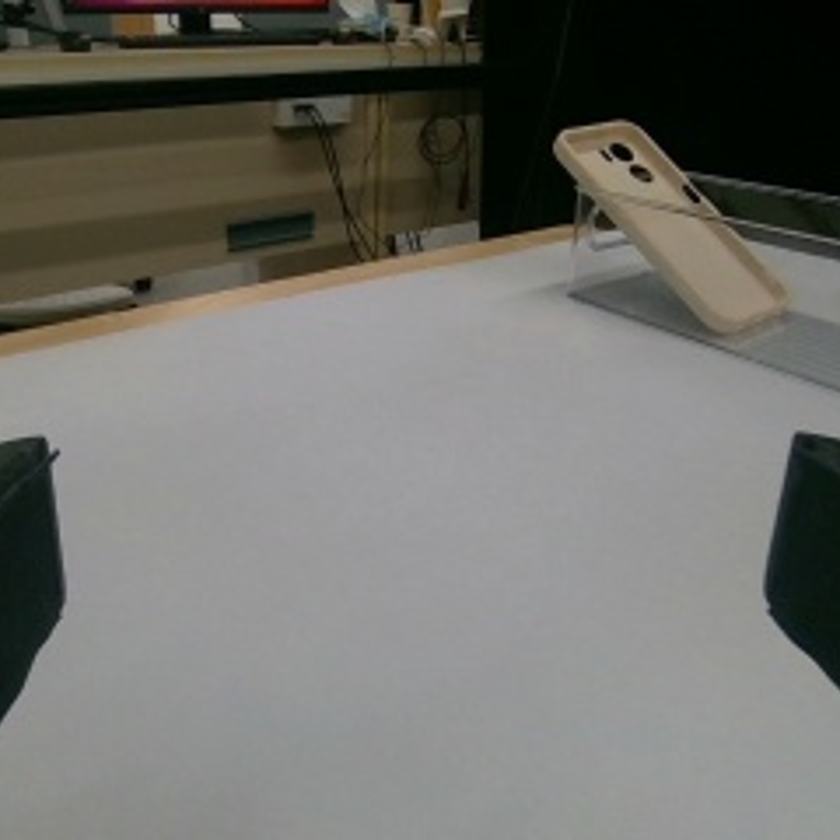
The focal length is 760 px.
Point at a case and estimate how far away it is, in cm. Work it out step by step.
Position in the image: (666, 222)
Edge pixels: (576, 126), (763, 320)
Span in pixels = √((763 - 576)² + (320 - 126)²) = 269 px
Real span ≈ 17.1 cm
Distance from the camera = focal length × real span / span in pixels = 760 × 17.1 / 269 = 48.3 cm
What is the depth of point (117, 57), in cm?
135.4
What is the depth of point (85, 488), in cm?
30.8
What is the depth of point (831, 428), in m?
0.34
